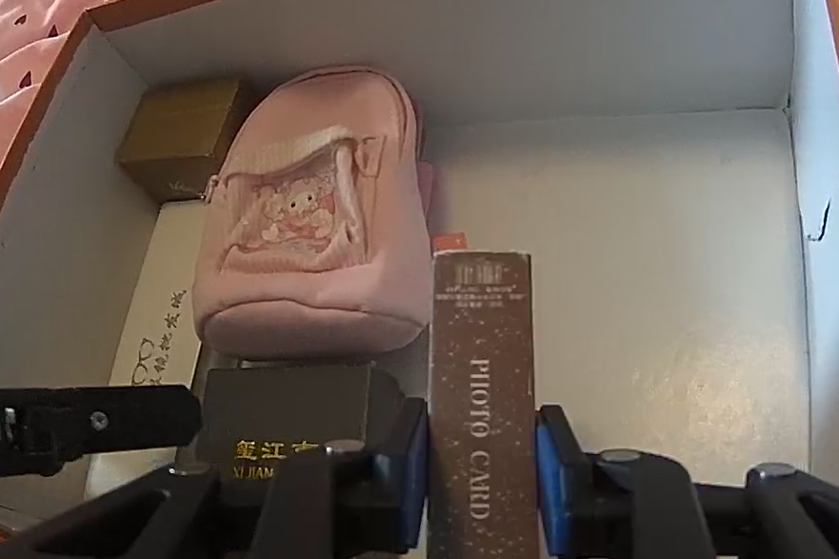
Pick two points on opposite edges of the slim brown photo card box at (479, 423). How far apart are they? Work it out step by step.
True size ≈ 1.9 cm
Opposite edges: (431, 423), (535, 425)
Size in pixels = sqrt((535 - 431)^2 + (425 - 423)^2) = 104 px
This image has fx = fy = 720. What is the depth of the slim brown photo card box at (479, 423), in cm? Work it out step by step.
Depth = focal length * true size / size in pixels = 720 * 1.9 / 104 = 13.2 cm
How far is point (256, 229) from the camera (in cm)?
25.7
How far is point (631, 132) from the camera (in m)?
0.293
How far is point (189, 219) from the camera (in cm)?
30.6
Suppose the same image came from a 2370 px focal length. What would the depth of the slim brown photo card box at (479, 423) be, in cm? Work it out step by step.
Depth = focal length * true size / size in pixels = 2370 * 1.9 / 104 = 43.3 cm
